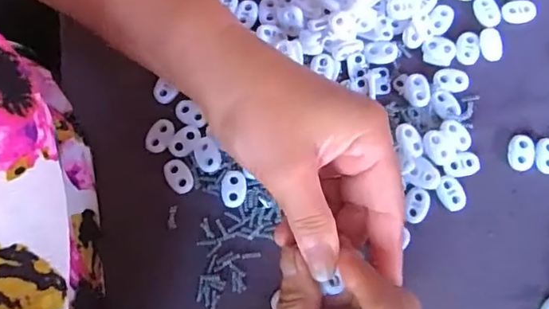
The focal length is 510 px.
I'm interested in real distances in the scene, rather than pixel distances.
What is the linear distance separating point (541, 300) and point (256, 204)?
181mm

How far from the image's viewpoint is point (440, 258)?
32.6 cm

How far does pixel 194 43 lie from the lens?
9.20 inches

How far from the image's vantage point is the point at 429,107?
1.094 feet

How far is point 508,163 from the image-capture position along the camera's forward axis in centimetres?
33.0

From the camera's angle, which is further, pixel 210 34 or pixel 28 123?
pixel 210 34

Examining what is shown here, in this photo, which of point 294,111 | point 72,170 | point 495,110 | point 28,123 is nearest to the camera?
point 28,123

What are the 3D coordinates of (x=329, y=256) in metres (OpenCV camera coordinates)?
(0.026, 0.048, 0.247)

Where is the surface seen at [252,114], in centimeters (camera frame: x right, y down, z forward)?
(-1.0, -1.8, 22.7)

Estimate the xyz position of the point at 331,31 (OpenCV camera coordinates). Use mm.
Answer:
(38, -82, 331)

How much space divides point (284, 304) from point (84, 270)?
0.118m

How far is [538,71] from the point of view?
0.341 meters

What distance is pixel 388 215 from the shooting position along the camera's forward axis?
24.5 cm

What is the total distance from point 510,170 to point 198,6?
0.733 feet

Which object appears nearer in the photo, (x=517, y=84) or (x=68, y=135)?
(x=68, y=135)

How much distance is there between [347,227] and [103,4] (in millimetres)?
169

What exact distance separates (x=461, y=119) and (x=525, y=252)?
0.090 meters

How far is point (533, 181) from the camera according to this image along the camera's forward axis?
1.070 ft

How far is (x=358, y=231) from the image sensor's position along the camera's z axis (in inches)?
10.45

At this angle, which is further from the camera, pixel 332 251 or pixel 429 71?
pixel 429 71

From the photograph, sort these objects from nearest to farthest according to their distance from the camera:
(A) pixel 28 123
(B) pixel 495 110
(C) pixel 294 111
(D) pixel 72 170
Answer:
(A) pixel 28 123, (C) pixel 294 111, (D) pixel 72 170, (B) pixel 495 110

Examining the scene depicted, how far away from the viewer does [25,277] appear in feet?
0.663

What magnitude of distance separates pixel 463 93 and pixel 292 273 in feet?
0.573
